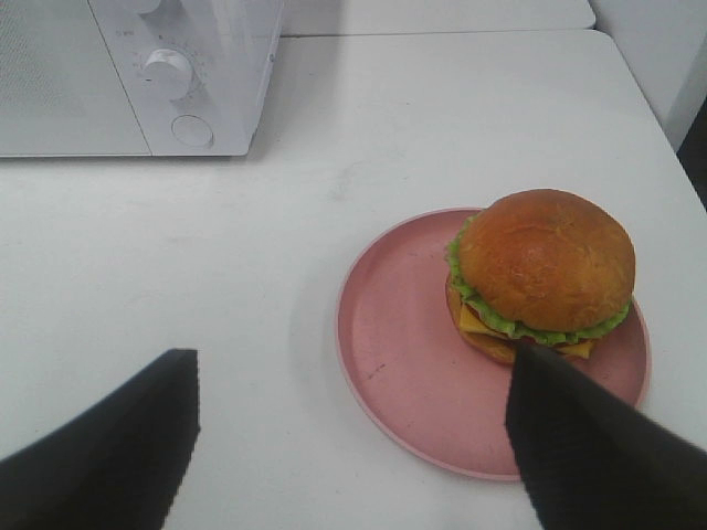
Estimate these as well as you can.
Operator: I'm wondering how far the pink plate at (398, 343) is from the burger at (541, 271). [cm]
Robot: ~12.0 cm
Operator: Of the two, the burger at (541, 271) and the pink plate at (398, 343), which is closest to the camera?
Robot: the burger
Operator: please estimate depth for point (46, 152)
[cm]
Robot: ~53.2 cm
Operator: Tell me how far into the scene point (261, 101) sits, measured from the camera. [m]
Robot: ~0.571 m
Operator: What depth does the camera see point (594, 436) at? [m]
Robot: ~0.085 m
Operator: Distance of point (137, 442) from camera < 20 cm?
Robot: yes
